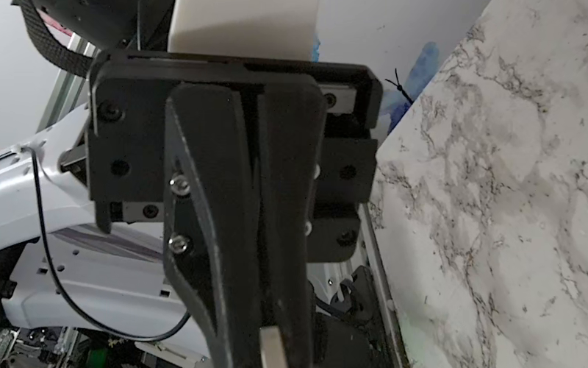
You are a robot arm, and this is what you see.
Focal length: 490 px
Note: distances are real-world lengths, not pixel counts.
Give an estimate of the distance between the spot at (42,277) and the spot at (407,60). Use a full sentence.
The estimated distance from the spot at (407,60) to the spot at (42,277) is 501 mm.
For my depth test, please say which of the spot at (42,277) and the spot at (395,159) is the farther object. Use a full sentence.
Of the spot at (42,277) and the spot at (395,159), the one sitting further away is the spot at (395,159).
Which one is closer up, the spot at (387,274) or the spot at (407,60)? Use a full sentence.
Of the two, the spot at (387,274) and the spot at (407,60), the one nearest the camera is the spot at (387,274).
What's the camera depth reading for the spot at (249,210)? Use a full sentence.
From the viewpoint of this photo, the spot at (249,210) is 116 mm away.
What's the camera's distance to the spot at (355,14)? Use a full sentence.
The camera sees the spot at (355,14) at a depth of 632 mm.
